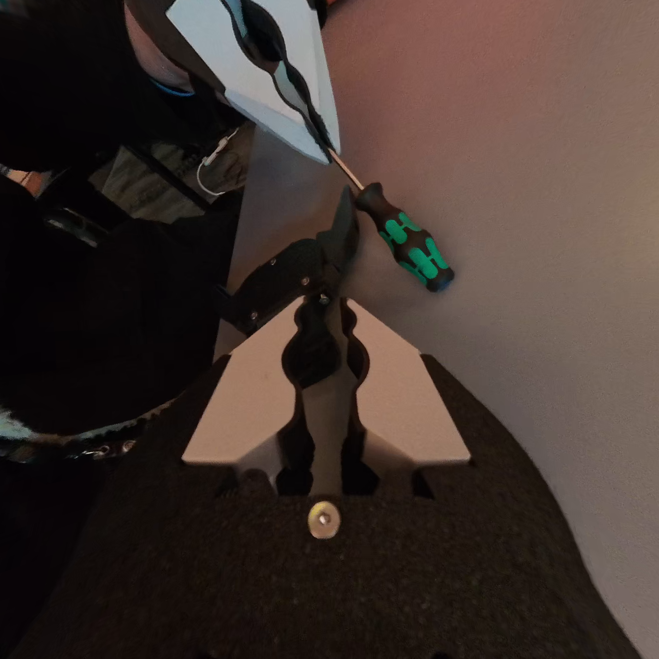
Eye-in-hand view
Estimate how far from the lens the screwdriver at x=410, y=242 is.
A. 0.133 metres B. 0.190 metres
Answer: A. 0.133 metres
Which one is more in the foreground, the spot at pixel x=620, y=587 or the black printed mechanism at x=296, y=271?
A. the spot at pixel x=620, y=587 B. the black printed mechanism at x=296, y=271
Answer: A. the spot at pixel x=620, y=587
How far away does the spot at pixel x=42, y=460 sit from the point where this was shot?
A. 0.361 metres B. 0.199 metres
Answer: B. 0.199 metres
